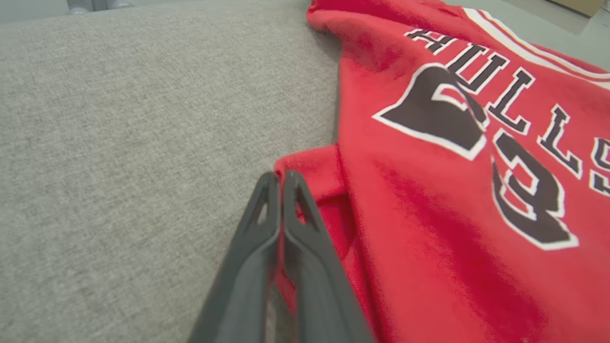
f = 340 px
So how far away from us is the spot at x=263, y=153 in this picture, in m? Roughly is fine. About 0.14 metres.
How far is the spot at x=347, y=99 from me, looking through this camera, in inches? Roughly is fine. About 6 inches.
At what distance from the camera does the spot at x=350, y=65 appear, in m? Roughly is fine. About 0.19 metres.
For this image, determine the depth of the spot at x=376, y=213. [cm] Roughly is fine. About 11 centimetres.
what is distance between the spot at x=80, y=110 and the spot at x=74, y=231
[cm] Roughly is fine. About 6 centimetres.
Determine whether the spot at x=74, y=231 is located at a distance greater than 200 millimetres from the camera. No.
